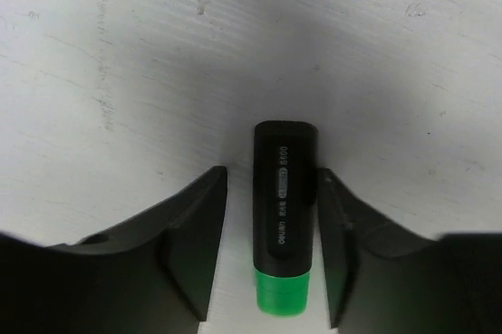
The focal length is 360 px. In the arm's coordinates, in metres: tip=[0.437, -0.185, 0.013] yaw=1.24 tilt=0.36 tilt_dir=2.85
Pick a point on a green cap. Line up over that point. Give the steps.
Green cap: at (283, 295)
Where the gripper would land: (270, 175)
Error right in the picture ≈ 0.006 m
Error up in the picture ≈ -0.049 m
Picture right, in the arm's axes = (cos(yaw), sin(yaw)) = (cos(1.24), sin(1.24)) = (0.325, 0.946)
Picture up, in the arm's axes = (-sin(yaw), cos(yaw)) = (-0.946, 0.325)
Move = error right × picture right + error up × picture up = 0.006 × (0.325, 0.946) + (-0.049) × (-0.946, 0.325) = (0.048, -0.010) m
New position = tip + move = (0.437, -0.185) + (0.048, -0.010) = (0.485, -0.195) m
Length of the move = √(0.048² + (-0.010)²) = 0.049 m
Lined up to begin with (within 0.02 m)? 0.049 ≥ 0.02, so no
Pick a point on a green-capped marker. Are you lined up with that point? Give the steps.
Green-capped marker: at (284, 145)
Where the gripper would land: (270, 175)
Error right in the picture ≈ 0.007 m
Error up in the picture ≈ 0.020 m
Picture right, in the arm's axes = (cos(yaw), sin(yaw)) = (cos(1.24), sin(1.24)) = (0.325, 0.946)
Picture up, in the arm's axes = (-sin(yaw), cos(yaw)) = (-0.946, 0.325)
Move = error right × picture right + error up × picture up = 0.007 × (0.325, 0.946) + 0.020 × (-0.946, 0.325) = (-0.017, 0.013) m
New position = tip + move = (0.437, -0.185) + (-0.017, 0.013) = (0.420, -0.172) m
Length of the move = √((-0.017)² + 0.013²) = 0.021 m
Lined up (within 0.02 m)? 0.021 ≥ 0.02, so no
